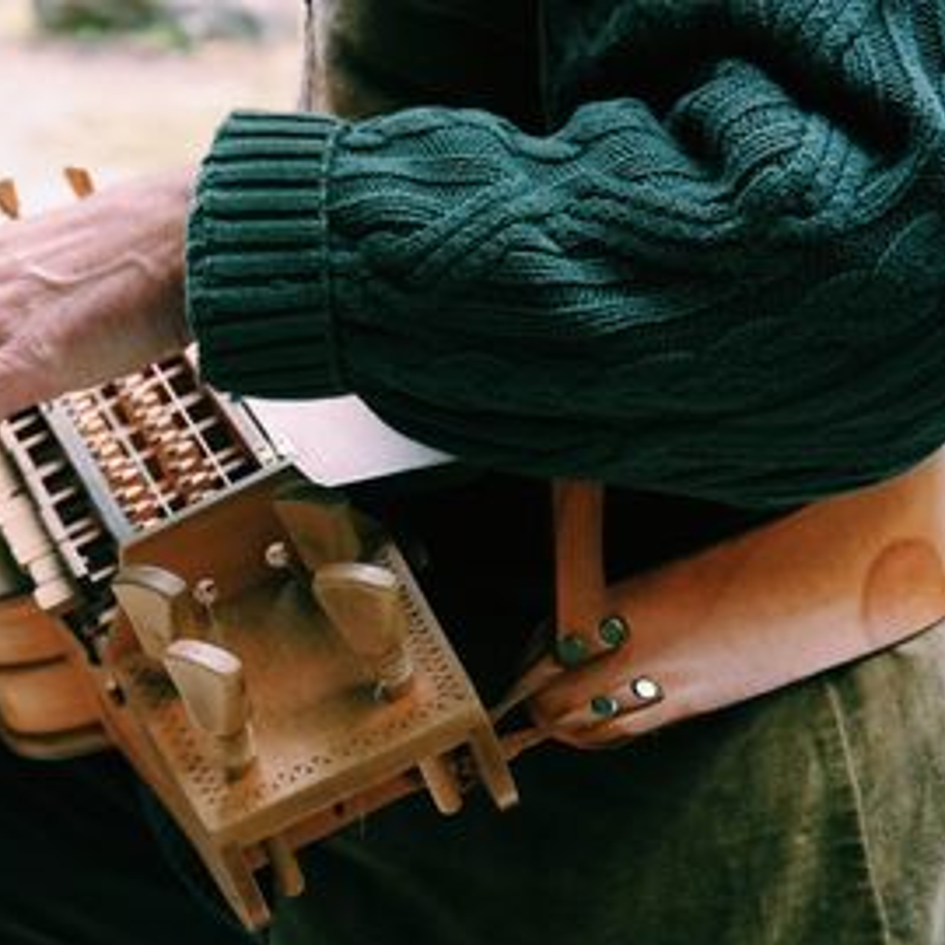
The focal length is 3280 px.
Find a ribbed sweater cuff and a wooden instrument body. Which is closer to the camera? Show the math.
Ribbed sweater cuff: pixel (264, 257), depth ≈ 106.9 cm
Wooden instrument body: pixel (138, 694), depth ≈ 118.6 cm
Comparison: 106.9 < 118.6
Closer: ribbed sweater cuff
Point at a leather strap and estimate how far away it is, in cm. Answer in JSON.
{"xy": [736, 610], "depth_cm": 115.8}
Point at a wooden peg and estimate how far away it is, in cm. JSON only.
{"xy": [215, 698], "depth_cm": 111.5}
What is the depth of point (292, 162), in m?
1.078
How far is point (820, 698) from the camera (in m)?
1.165
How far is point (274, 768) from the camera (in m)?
1.154
